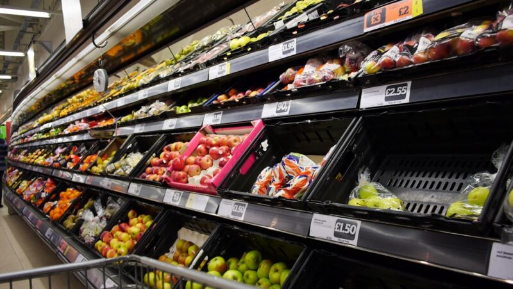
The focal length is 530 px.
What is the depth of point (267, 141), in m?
2.29
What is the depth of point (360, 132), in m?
1.85
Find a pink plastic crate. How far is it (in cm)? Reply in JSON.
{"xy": [229, 164], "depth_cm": 219.8}
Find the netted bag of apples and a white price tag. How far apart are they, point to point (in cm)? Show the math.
Netted bag of apples: at (476, 190), depth ≈ 147.4 cm
White price tag: at (335, 229), depth ≈ 160.1 cm
Gap across the image ≈ 39.8 cm
Depth gap = 160.1 − 147.4 = 12.7 cm
Total distance = √(gap across the image² + depth gap²) = √(39.8² + 12.7²) = 41.8 cm
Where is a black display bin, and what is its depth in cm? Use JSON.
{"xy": [280, 148], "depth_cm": 236.4}
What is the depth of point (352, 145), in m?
1.82
